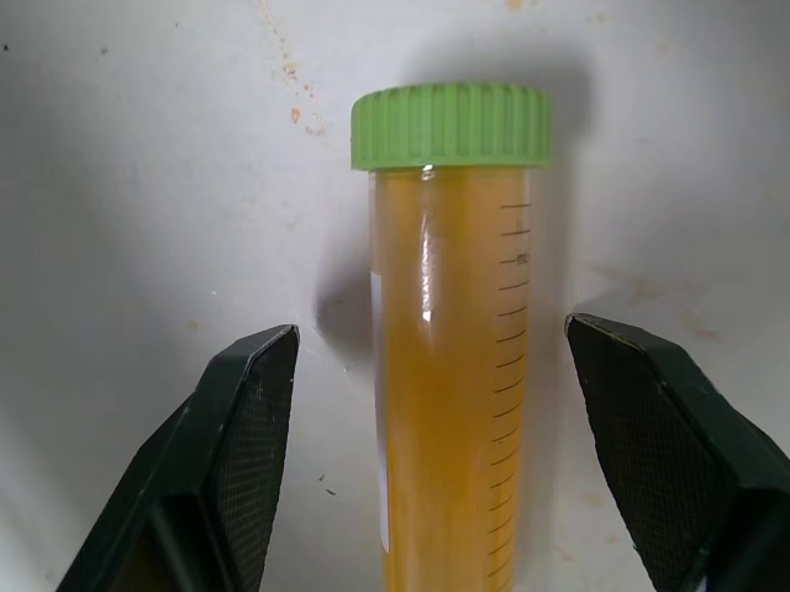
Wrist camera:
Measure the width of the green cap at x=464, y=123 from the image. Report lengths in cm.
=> My estimate is 1.1 centimetres.
